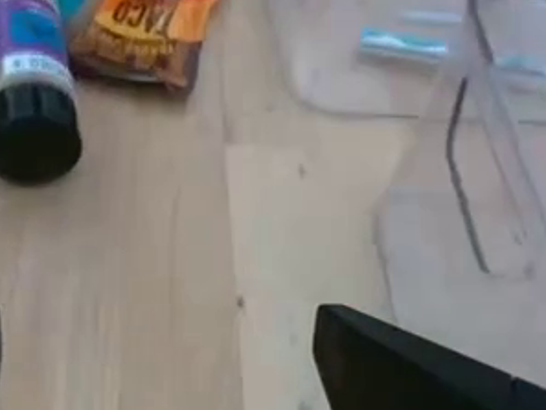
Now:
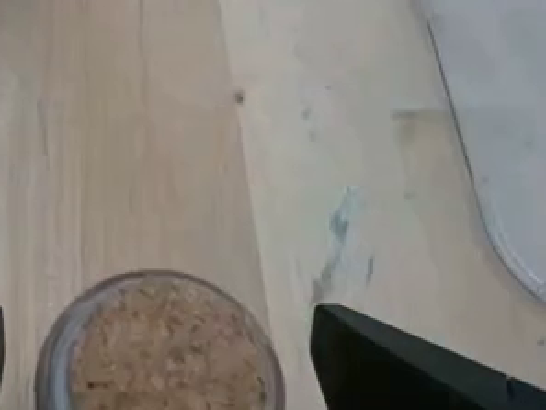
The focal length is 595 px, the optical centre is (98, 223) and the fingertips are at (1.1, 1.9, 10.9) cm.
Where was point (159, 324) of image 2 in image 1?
out of view
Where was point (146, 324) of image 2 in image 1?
out of view
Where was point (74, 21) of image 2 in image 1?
[123, 230]
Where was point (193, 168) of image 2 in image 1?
[203, 357]
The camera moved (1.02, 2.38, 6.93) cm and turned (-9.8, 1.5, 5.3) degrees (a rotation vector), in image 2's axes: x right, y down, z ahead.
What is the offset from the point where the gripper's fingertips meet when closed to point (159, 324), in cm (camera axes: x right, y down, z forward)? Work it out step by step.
In image 1: out of view, so can't triangulate
Estimated depth ≈ 9.1 cm
Right of the camera = (x − centre x) × depth / focal length = (159 − 98) × 9.1 / 595 = 0.9 cm
Down from the camera = (y − centre y) × depth / focal length = (324 − 223) × 9.1 / 595 = 1.5 cm
Offset = (right, down, depth) − fingertips = (0.9, 1.5, 9.1) − (1.1, 1.9, 10.9) = (-0.2, -0.4, -1.8) cm
Between the fingers? yes
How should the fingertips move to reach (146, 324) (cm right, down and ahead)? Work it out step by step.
In image 1: out of view, so can't triangulate
Estimated depth ≈ 9.1 cm
Right of the camera = (x − centre x) × depth / focal length = (146 − 98) × 9.1 / 595 = 0.7 cm
Down from the camera = (y − centre y) × depth / focal length = (324 − 223) × 9.1 / 595 = 1.5 cm
Offset = (right, down, depth) − fingertips = (0.7, 1.5, 9.1) − (1.1, 1.9, 10.9) = (-0.4, -0.4, -1.8) cm
Between the fingers? yes
